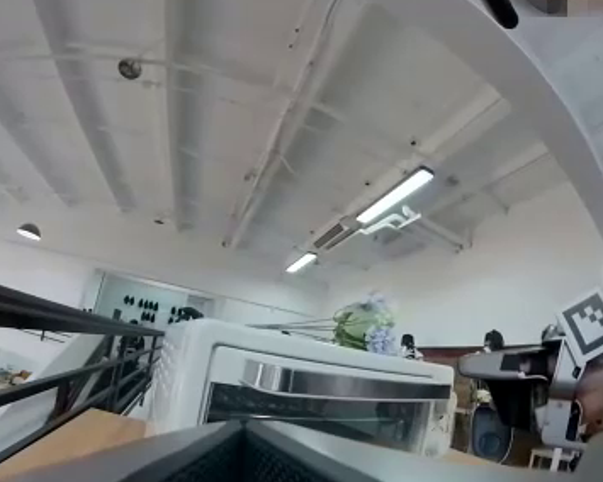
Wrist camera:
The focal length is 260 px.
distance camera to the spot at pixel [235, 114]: 3.09 metres
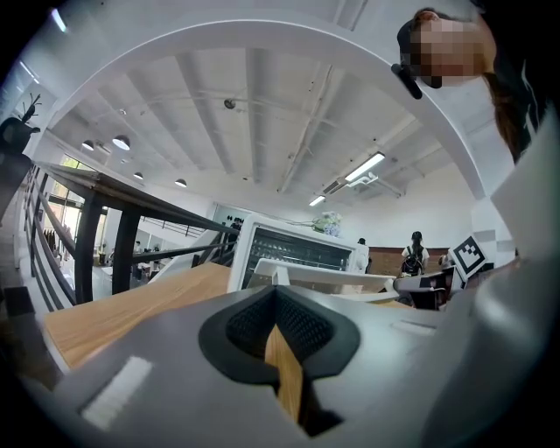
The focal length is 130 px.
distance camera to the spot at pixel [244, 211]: 5.97 metres
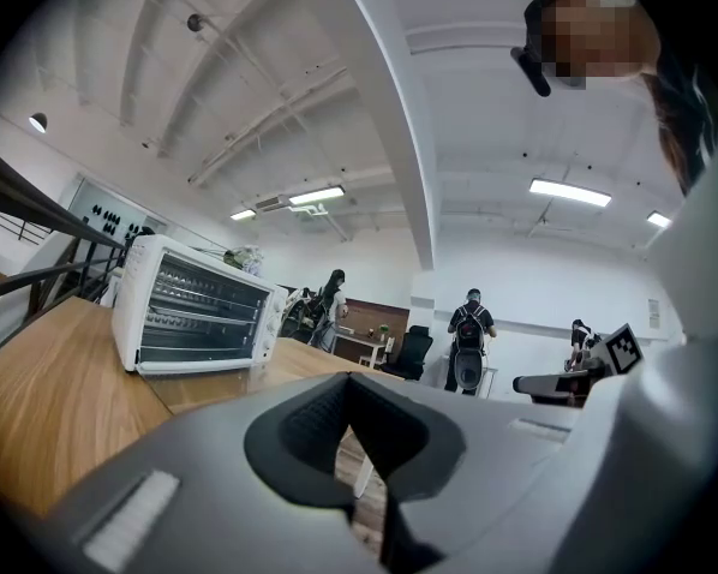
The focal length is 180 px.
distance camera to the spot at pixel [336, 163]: 2.84 metres
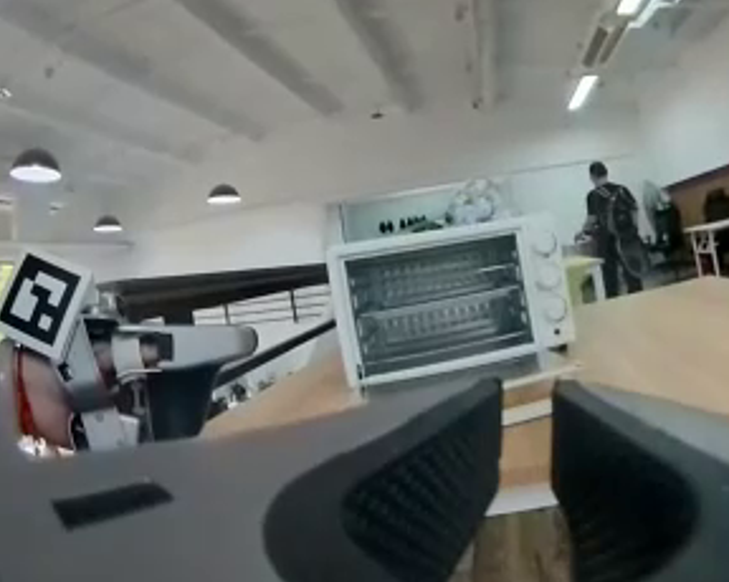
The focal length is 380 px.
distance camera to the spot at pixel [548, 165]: 5.38 metres
